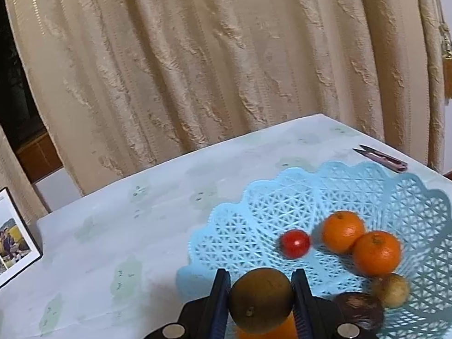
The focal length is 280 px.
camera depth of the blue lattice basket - 0.191 m
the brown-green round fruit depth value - 0.105 m
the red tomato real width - 0.028 m
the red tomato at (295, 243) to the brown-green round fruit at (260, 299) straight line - 0.146 m
